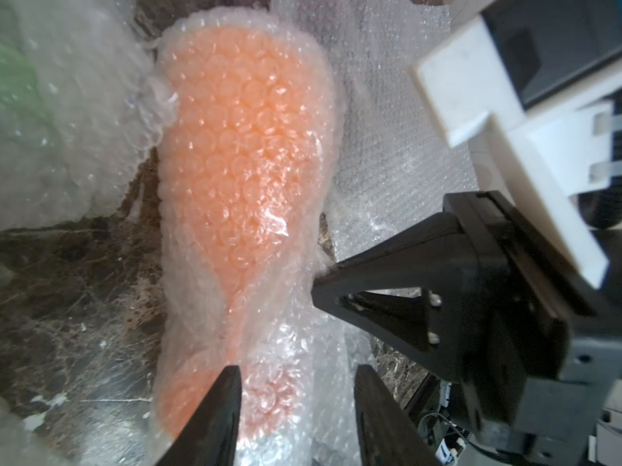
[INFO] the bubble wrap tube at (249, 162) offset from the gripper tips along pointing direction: 4.7 cm
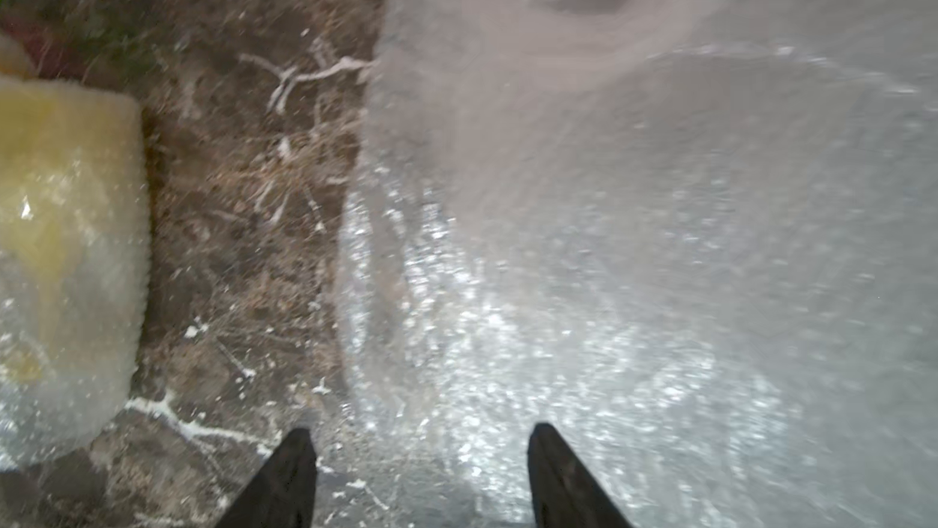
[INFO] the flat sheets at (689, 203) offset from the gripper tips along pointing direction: 13.4 cm
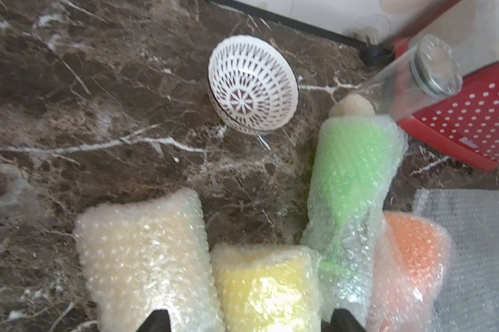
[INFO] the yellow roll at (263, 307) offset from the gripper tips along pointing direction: 8.3 cm
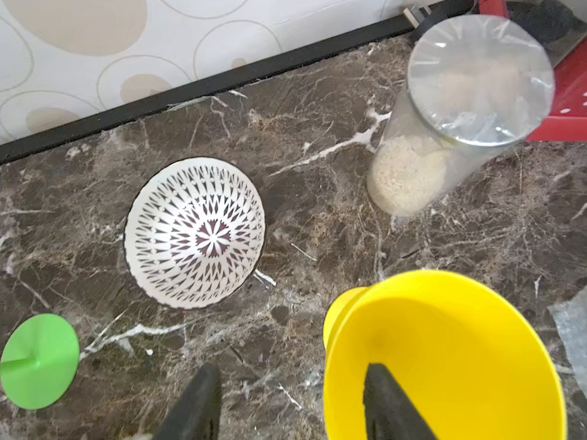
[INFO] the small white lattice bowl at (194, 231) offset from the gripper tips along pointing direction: 18.5 cm
